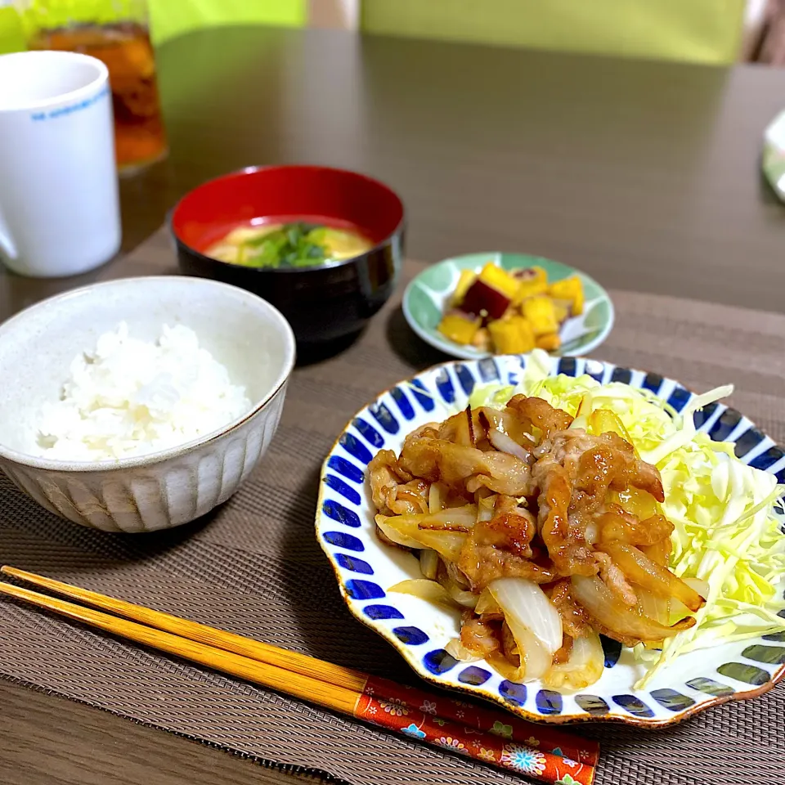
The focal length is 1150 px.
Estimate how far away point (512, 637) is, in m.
0.41
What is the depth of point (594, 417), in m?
0.46
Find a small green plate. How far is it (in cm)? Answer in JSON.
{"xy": [446, 282], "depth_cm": 61.2}
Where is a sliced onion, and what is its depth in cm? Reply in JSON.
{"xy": [621, 612], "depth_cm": 40.5}
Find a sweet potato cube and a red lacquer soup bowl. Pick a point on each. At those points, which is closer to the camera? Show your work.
Sweet potato cube: at (512, 335), depth ≈ 55.6 cm
Red lacquer soup bowl: at (289, 202), depth ≈ 62.7 cm
Comparison: 55.6 < 62.7
Closer to the camera: sweet potato cube
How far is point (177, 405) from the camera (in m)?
0.46
